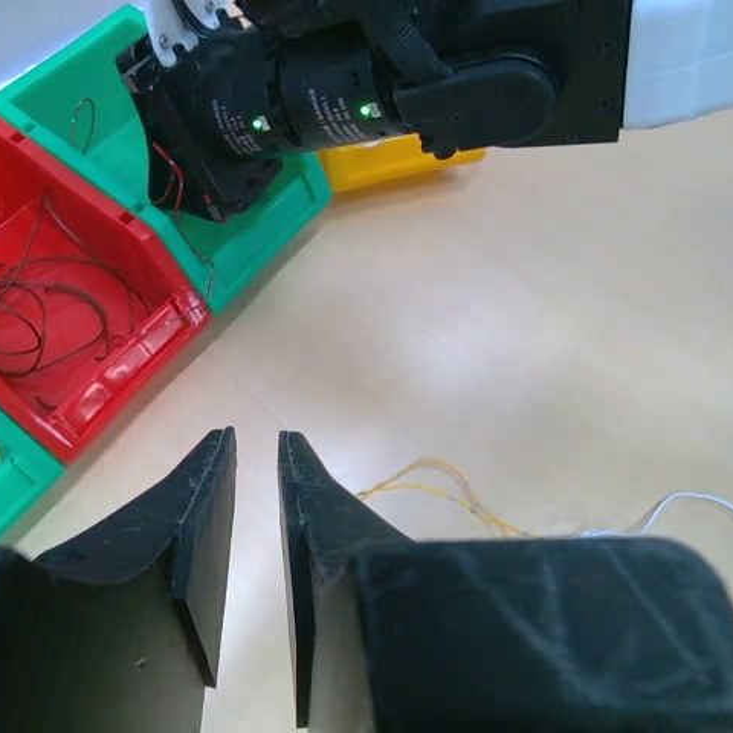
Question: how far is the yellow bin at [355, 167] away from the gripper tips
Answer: roughly 11.8 inches

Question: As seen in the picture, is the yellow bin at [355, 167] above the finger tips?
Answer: yes

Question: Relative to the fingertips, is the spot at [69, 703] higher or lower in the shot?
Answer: lower

